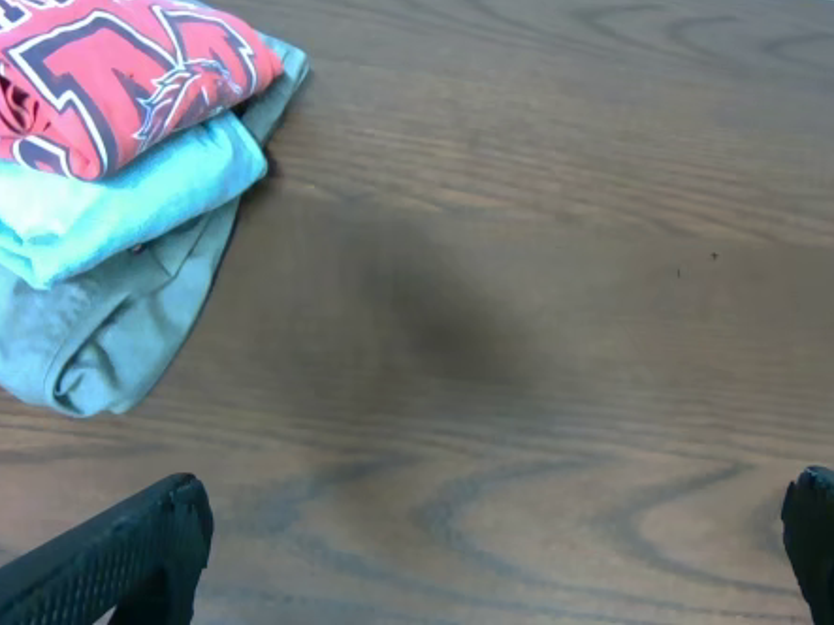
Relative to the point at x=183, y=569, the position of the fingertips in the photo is higher.
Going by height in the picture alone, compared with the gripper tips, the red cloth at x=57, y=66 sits higher.
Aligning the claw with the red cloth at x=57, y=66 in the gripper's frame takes 7.5 in to the left and 1.7 in up.
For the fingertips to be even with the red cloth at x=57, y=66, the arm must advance 8.1 in.
